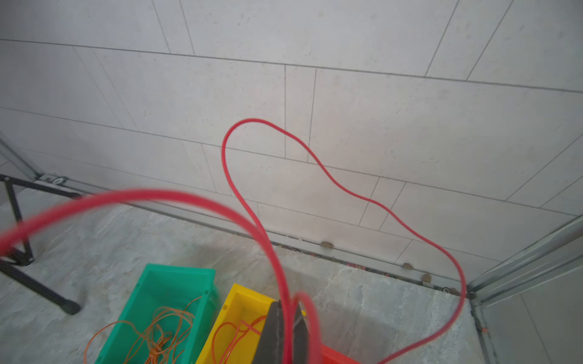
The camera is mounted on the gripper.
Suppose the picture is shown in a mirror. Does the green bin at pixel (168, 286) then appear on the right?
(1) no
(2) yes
(2) yes
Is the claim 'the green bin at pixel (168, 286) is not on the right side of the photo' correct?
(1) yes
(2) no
(1) yes
